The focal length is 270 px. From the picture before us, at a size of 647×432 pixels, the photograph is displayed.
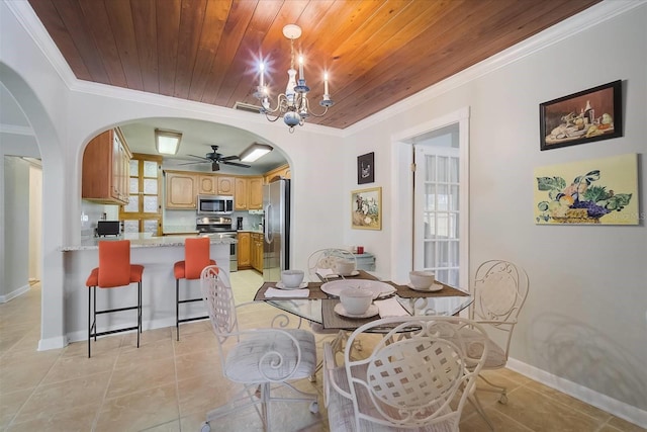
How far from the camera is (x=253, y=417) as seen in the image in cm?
166

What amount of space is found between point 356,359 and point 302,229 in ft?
6.11

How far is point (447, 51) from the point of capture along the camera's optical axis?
2.11 metres

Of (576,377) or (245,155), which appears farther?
(245,155)

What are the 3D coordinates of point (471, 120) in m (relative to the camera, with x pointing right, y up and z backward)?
(1.31, 0.84, -2.42)

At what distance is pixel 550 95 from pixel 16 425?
3964 mm

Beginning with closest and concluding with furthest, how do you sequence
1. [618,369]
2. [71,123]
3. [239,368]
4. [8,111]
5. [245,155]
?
1. [239,368]
2. [618,369]
3. [71,123]
4. [8,111]
5. [245,155]

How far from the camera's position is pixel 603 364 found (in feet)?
5.57

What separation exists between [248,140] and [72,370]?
3.71 meters

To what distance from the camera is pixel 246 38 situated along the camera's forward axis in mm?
1940

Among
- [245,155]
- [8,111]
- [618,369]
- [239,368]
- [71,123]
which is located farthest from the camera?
[245,155]

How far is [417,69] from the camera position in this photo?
2.37 meters

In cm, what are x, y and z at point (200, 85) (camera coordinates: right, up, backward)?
(-120, 128, -267)

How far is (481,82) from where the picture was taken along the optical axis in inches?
91.7

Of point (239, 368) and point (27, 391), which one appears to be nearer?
point (239, 368)

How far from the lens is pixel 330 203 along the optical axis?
398cm

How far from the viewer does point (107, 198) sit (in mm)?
3145

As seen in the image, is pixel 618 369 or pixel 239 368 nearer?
pixel 239 368

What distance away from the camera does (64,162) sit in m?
2.43

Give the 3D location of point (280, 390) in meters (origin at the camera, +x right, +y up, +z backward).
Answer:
(-0.30, -1.23, -1.93)

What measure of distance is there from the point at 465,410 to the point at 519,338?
0.79m

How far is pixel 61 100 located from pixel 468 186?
145 inches

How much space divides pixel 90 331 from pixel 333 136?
351 centimetres
